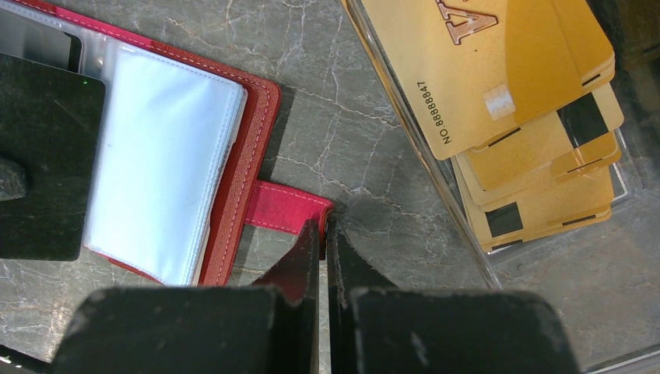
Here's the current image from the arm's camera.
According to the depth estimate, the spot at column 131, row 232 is 5.9 inches from the camera.
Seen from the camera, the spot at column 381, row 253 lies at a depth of 6.1 inches.
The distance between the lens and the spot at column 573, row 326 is 6.1 inches.
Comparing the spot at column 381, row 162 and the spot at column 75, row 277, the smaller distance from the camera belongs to the spot at column 381, row 162.
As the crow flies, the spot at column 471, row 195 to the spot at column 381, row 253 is 1.8 inches.
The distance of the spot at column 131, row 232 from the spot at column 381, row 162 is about 4.5 inches.
